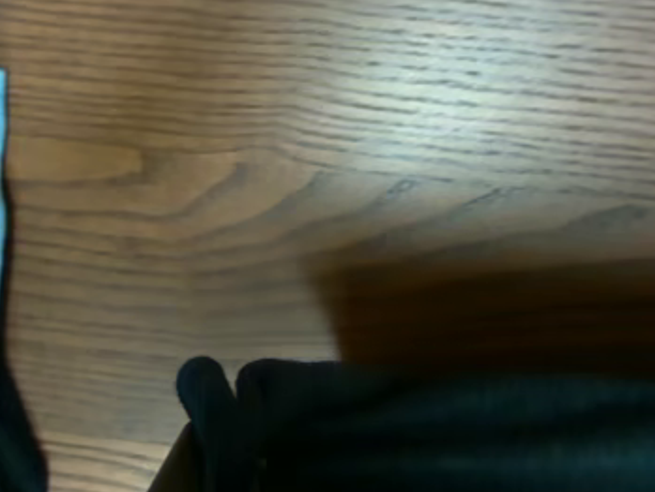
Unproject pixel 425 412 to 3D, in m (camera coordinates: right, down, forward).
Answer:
(0.035, 0.062, 0.235)

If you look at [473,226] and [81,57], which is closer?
[81,57]

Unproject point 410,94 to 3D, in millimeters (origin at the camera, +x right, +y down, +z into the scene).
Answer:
(29, -55, 228)

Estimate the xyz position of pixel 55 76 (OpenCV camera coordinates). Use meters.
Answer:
(-0.102, -0.064, 0.217)

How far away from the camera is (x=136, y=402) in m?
0.247

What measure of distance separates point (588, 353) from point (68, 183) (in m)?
0.213

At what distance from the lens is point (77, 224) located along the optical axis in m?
0.229

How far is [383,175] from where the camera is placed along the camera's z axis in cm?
23.4

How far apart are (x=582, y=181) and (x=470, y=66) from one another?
0.060 m

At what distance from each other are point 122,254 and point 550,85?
17.1cm

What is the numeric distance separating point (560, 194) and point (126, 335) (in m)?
0.176

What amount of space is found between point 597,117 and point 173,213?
0.523 ft

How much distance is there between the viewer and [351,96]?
0.227 metres

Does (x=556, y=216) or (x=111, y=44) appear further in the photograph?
(x=556, y=216)

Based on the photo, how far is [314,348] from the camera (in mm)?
247

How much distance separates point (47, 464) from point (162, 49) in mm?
181

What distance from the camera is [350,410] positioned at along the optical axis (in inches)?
9.13

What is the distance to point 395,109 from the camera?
229 millimetres

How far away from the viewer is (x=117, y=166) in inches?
8.88

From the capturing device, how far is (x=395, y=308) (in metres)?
0.245

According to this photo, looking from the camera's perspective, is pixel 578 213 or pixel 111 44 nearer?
pixel 111 44
